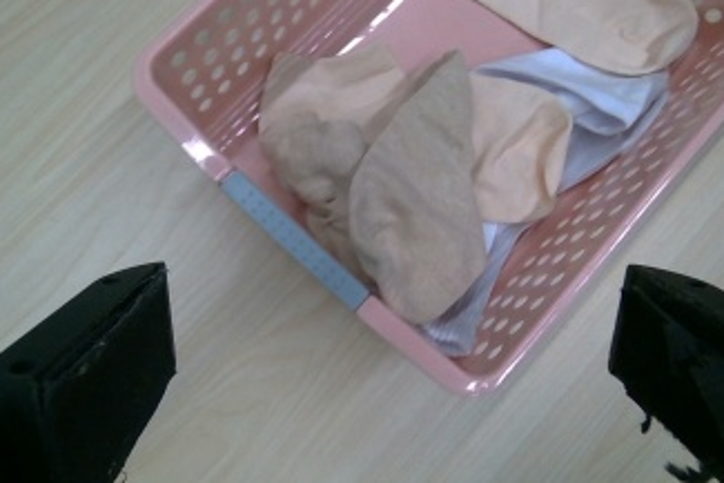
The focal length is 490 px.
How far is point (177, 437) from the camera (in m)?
0.274
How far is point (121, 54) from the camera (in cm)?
29.6
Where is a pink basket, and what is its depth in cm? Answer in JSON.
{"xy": [201, 72], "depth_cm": 24.6}
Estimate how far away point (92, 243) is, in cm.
28.3
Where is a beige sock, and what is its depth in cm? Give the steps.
Location: (415, 219)
Endpoints: (405, 101), (424, 321)
Span in the image = sqrt((424 - 405)^2 + (321 - 101)^2) = 221 px
True span: about 11.5 cm
Distance = focal length * true span / span in the image = 490 * 11.5 / 221 = 25.5 cm
